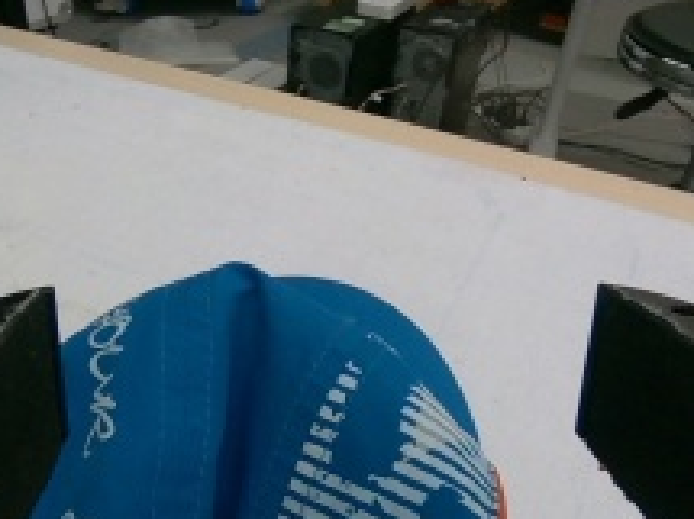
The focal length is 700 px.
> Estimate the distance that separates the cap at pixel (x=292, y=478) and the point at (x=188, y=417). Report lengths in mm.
24 mm.
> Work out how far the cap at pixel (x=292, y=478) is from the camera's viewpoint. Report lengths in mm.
140 mm.
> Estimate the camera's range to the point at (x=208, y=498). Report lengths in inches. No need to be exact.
5 in.
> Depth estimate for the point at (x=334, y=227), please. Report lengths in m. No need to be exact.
0.39 m.
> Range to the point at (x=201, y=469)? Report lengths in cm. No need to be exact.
14 cm.
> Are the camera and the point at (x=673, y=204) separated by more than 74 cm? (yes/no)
No.
